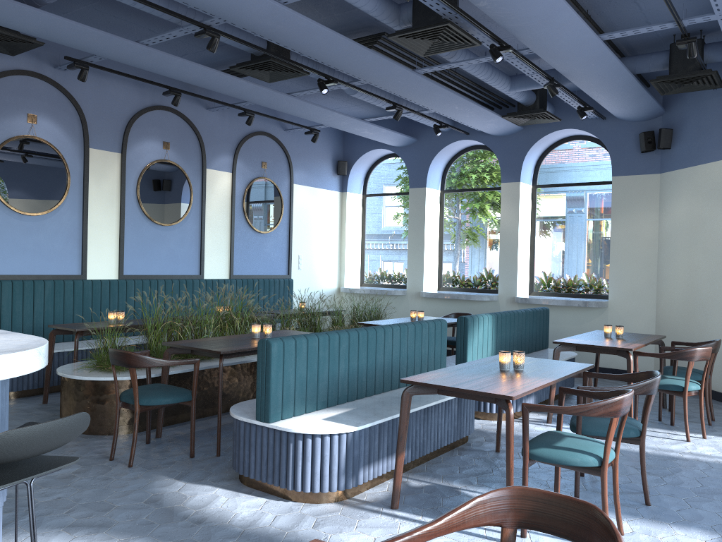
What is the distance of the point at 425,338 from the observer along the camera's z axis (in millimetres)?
5181

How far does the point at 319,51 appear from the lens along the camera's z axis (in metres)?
5.81

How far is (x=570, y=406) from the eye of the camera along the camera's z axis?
125 inches

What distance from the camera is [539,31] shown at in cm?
518

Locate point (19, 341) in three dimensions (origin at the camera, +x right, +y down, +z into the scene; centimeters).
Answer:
(-126, 26, 230)

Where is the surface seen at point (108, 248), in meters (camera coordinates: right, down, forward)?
(-3.02, -0.27, 7.50)

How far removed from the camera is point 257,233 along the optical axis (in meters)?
9.49

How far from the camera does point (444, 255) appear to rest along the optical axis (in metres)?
10.5

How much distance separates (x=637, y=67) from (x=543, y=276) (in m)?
3.55

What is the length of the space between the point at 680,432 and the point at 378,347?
296cm

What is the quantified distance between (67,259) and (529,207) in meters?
6.42

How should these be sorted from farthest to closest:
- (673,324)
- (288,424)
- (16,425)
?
(673,324) > (16,425) > (288,424)

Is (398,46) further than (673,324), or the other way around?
(673,324)

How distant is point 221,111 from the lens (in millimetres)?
8850

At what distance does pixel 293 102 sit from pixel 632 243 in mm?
4788

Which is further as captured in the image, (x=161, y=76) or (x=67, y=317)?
(x=161, y=76)

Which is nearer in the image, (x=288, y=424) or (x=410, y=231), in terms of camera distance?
(x=288, y=424)

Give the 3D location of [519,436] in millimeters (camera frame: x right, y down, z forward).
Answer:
(1339, 1392, 5266)

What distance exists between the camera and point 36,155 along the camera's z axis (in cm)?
676

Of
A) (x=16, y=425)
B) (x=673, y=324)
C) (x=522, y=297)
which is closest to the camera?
(x=16, y=425)

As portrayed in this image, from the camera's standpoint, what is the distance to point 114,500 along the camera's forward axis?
365 centimetres

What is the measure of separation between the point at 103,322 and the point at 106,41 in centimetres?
271

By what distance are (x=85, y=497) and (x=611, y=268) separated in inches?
276
